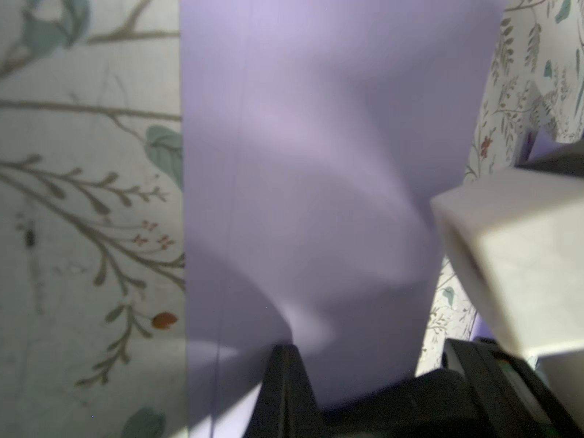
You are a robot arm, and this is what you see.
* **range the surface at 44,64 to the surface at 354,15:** 8.1 centimeters
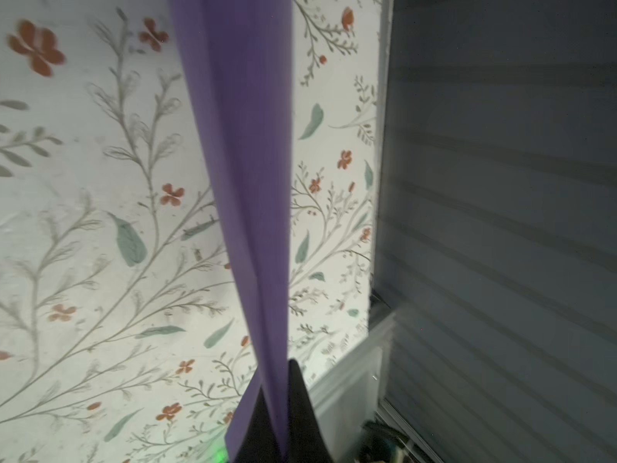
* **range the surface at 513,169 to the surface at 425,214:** 9.3 centimeters
